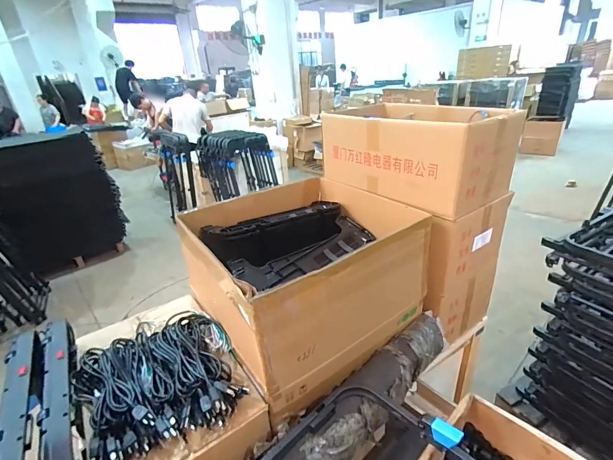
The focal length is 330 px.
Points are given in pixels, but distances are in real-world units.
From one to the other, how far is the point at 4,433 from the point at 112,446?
17.8 centimetres

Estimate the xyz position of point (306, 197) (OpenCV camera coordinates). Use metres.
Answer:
(0.001, -0.128, 1.285)

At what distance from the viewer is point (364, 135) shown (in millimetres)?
1039

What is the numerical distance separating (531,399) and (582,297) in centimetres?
56.2

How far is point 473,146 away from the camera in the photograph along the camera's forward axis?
0.83 m

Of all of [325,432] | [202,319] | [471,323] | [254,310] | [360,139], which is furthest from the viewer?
[471,323]

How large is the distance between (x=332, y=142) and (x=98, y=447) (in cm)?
102.6

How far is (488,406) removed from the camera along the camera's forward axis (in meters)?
0.77

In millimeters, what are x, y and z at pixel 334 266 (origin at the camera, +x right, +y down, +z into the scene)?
(61, 80, 728)

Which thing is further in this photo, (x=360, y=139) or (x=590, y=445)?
(x=590, y=445)

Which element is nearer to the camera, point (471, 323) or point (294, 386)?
point (294, 386)

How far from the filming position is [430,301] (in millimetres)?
1032

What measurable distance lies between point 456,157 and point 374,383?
60.9 centimetres

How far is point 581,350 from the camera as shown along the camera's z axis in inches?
49.74

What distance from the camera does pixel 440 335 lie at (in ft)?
3.27

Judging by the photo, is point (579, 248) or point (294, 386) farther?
point (579, 248)

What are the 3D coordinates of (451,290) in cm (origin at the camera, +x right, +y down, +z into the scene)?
(45.4, 18.9, 103.5)

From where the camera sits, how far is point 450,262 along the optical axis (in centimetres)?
97.2

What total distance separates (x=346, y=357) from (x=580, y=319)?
1016mm

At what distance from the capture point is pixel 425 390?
1.04 meters

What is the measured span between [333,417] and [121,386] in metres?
0.50

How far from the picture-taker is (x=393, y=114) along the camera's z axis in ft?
4.36

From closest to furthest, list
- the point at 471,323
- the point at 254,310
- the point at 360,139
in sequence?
1. the point at 254,310
2. the point at 360,139
3. the point at 471,323
